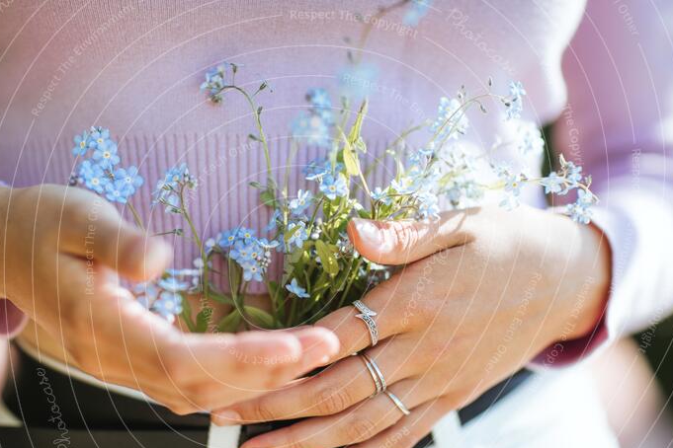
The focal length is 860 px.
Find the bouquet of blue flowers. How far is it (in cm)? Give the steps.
Pixel: (323, 204)
Endpoints: (133, 287), (580, 169)
Span in pixels = √((580 - 133)² + (287 - 169)²) = 462 px
True span ≈ 21.4 cm
Distance from the camera = focal length × true span / span in pixels = 860 × 21.4 / 462 = 39.8 cm
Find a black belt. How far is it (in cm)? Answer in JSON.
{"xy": [127, 442], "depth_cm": 42.7}
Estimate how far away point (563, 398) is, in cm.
47.4
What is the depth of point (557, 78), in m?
0.438
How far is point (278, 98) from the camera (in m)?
0.397
